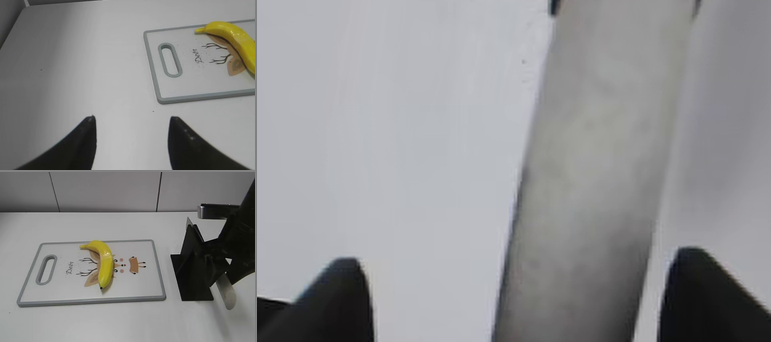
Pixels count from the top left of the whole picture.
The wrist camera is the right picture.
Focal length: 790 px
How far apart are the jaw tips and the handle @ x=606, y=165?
About 4.3 centimeters
